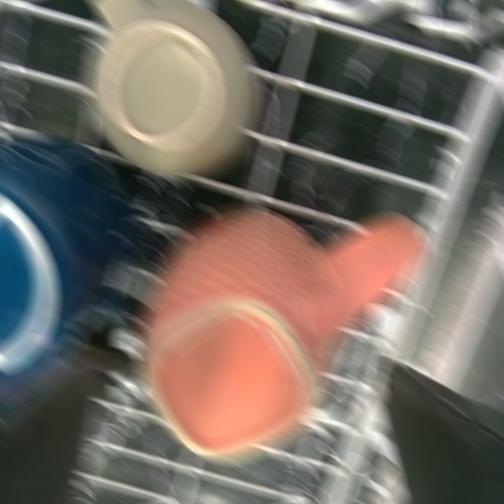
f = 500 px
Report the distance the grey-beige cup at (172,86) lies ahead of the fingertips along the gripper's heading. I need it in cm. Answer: 8.7
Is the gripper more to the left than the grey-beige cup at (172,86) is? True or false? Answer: False
